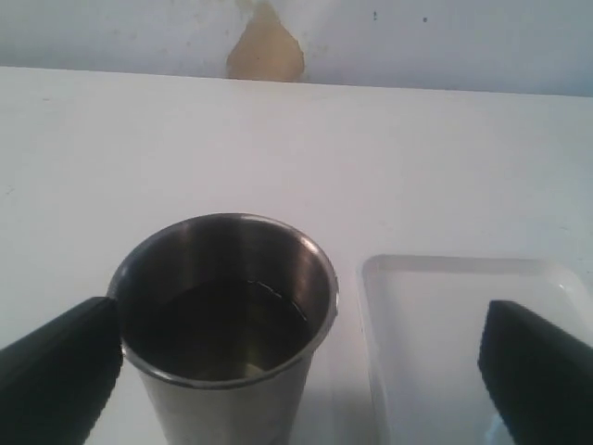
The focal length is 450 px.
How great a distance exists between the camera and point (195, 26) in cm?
64.5

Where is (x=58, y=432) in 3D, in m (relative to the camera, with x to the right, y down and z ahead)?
(-0.047, 0.046, 0.091)

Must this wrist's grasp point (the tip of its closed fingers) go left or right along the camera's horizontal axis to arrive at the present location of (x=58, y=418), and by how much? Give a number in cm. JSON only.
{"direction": "left", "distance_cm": 4.9}

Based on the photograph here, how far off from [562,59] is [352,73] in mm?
324

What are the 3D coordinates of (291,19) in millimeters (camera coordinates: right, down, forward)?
(-6, -257, 646)

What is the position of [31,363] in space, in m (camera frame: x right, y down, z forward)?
(-0.047, 0.029, 0.082)

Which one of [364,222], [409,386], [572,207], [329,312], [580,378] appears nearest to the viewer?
[580,378]

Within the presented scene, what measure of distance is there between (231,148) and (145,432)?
1.021 ft

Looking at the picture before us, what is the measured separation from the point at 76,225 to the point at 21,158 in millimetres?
130

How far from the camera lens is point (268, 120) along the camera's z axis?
56.7cm

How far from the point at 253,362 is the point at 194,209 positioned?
19.4 cm

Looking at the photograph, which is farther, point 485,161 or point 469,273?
point 485,161

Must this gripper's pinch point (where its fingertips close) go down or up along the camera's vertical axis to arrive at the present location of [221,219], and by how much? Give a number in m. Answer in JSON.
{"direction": "up", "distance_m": 0.024}

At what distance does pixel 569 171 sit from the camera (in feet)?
1.692

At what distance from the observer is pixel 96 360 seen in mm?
105

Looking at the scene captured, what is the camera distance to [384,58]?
27.08 inches

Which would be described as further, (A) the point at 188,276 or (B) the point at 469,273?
(B) the point at 469,273

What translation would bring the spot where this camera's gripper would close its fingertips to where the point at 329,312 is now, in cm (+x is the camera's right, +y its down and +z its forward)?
(1.1, 1.1, 5.7)

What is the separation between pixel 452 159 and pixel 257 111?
246mm

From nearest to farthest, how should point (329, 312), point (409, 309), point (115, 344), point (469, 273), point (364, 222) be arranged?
point (115, 344) → point (329, 312) → point (409, 309) → point (469, 273) → point (364, 222)

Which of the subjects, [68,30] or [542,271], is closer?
[542,271]

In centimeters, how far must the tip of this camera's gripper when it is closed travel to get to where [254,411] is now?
6.8

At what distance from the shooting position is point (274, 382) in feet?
0.519

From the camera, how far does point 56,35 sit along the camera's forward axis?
25.23 inches

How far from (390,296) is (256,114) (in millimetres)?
321

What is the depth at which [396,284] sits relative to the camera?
350 mm

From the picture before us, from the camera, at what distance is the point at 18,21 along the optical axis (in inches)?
24.63
